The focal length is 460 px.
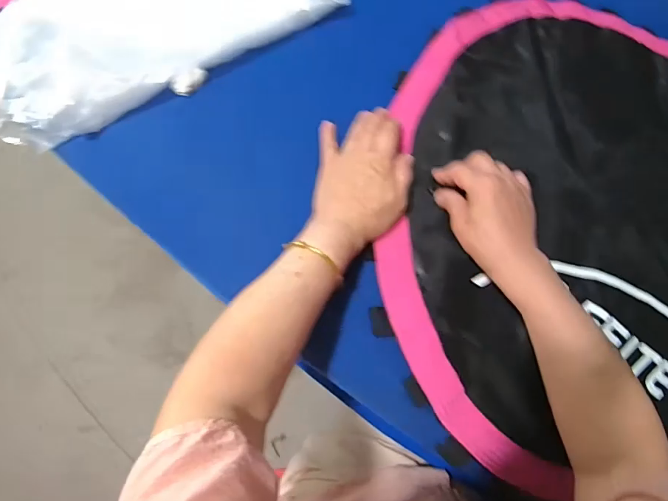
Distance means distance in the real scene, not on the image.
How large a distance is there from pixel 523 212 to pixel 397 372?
7.90 inches

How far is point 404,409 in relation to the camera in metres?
0.44

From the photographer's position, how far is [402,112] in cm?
54.5

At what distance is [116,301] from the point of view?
103.5 cm

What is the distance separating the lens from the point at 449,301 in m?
0.47

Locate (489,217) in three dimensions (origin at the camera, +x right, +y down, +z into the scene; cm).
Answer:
(15.0, -2.9, 42.0)

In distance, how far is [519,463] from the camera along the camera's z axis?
0.42m

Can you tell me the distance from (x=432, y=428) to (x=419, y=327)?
4.17 inches

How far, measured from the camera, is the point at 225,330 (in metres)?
0.35

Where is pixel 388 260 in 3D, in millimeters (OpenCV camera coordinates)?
(59, 11, 487)

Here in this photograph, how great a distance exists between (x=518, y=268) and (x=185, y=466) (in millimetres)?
325

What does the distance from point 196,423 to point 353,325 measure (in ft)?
0.71

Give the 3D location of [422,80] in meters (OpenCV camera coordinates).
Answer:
(0.119, -0.215, 0.551)

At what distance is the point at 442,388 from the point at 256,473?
219 millimetres

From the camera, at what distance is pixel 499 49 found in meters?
0.58

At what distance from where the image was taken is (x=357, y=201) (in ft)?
1.55

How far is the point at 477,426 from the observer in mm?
425

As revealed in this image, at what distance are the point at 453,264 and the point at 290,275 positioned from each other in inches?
7.44
